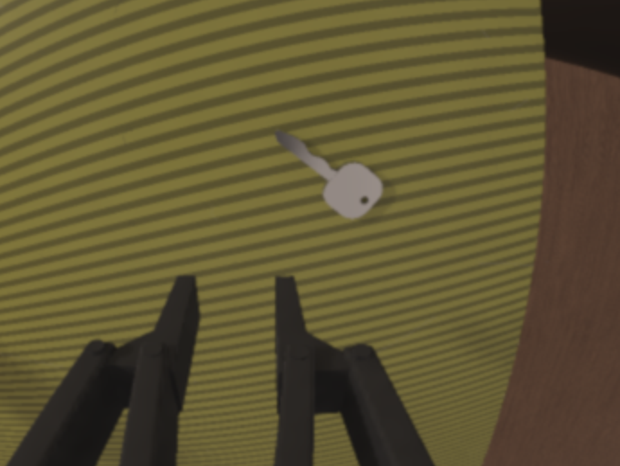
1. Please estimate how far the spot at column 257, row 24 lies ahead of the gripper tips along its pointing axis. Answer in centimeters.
5.9 centimeters
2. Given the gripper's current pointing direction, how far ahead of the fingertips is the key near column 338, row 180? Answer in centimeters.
5.7 centimeters
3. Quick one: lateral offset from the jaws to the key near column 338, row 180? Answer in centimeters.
right: 4.0 centimeters
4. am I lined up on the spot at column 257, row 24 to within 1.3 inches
nope
